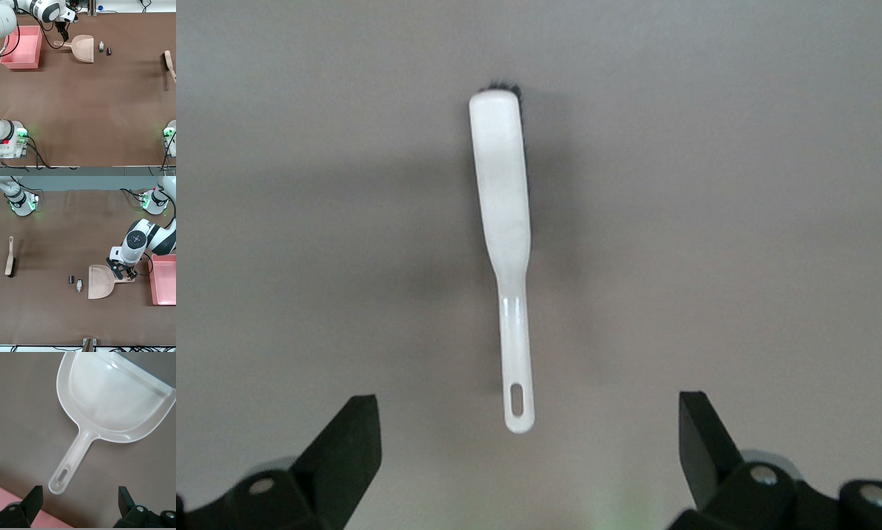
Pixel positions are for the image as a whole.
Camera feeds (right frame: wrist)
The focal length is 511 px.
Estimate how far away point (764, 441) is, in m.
0.52
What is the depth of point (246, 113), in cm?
42.9
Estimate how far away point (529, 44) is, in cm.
41.2
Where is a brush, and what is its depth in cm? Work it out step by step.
Pixel: (503, 228)
Opposite edges: (492, 88), (529, 429)
Size in pixels = √((529 - 492)² + (429 - 88)²) = 343 px
Actual size ≈ 28.8 cm
Distance = focal length · actual size / size in pixels = 511 · 28.8 / 343 = 42.9 cm
